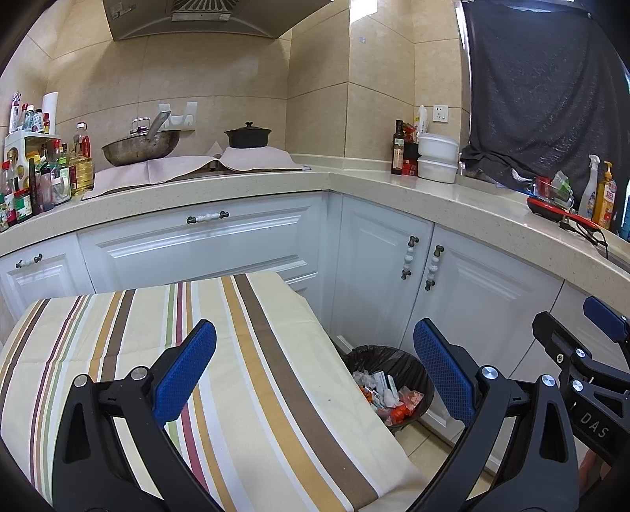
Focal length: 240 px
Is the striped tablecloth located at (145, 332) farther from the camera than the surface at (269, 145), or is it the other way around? surface at (269, 145)
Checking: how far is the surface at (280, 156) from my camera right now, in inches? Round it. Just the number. 33
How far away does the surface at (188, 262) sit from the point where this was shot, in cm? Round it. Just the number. 63
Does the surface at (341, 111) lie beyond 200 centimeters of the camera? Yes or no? No
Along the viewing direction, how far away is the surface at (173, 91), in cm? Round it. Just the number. 79
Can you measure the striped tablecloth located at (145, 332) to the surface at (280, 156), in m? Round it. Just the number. 0.73
